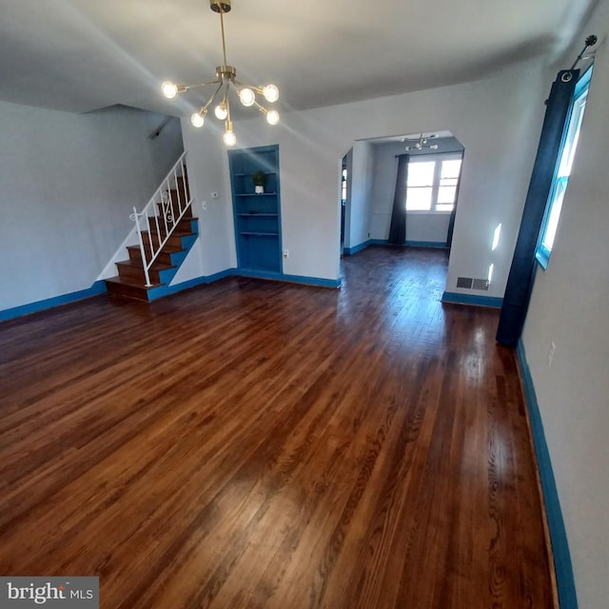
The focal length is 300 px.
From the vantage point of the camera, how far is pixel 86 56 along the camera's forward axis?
102 inches

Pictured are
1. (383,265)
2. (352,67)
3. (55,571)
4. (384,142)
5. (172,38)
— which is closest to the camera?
(55,571)

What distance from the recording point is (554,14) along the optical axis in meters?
2.14

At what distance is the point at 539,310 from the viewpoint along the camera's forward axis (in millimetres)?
2398

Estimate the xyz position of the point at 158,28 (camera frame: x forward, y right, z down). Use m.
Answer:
(2.22, -1.07, -2.02)

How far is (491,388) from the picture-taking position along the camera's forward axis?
7.70 feet

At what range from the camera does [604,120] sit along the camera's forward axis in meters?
1.65

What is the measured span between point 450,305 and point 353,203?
4040 millimetres

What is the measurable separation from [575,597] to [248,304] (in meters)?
3.84

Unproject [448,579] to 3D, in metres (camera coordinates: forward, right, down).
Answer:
(1.18, 0.56, 1.06)

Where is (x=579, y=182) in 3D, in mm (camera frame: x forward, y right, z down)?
(1896, 1711, -762)

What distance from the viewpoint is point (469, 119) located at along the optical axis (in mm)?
3492

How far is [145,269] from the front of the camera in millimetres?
4344

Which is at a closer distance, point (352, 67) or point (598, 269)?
point (598, 269)

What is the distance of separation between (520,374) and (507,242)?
187cm

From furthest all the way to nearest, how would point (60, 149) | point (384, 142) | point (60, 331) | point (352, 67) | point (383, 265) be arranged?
point (384, 142) → point (383, 265) → point (60, 149) → point (60, 331) → point (352, 67)

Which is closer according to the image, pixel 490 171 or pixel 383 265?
pixel 490 171

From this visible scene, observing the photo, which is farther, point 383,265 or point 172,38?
point 383,265

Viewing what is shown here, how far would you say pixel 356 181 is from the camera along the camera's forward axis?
7.12 meters

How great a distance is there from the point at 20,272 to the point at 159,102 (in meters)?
2.82

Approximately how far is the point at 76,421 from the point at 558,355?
3074 mm

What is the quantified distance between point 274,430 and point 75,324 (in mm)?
3124

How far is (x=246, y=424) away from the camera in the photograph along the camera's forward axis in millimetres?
2014
